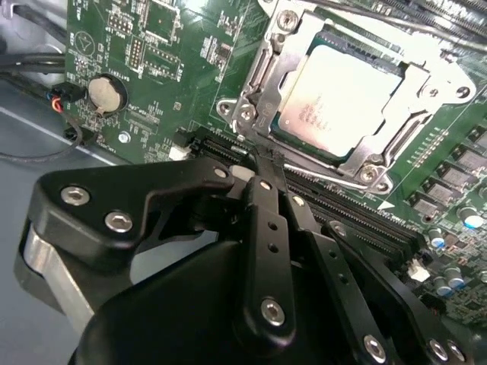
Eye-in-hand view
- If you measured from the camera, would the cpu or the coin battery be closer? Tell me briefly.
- The cpu.
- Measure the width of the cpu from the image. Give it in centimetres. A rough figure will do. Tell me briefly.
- 4 centimeters or so.
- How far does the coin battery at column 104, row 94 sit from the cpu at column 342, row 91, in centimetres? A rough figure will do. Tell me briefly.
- About 13 centimeters apart.
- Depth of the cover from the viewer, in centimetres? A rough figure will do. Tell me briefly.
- Roughly 14 centimeters from the viewpoint.
